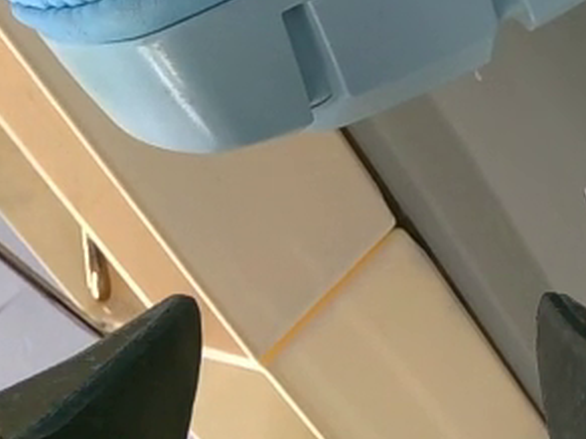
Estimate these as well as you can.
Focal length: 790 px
less depth (the surface at x=520, y=288 vs the surface at x=508, y=403): The surface at x=520, y=288
camera-to-surface at x=405, y=435 distance: 26.9 cm
camera-to-surface at x=542, y=272 distance: 23.7 cm
Euclidean the surface at x=405, y=435–the surface at x=345, y=375: 3.2 cm
the surface at x=506, y=423 depth from viewpoint: 29.0 cm
sensor-to-surface at x=345, y=375 distance: 26.1 cm
the surface at x=226, y=218 camera depth: 24.7 cm
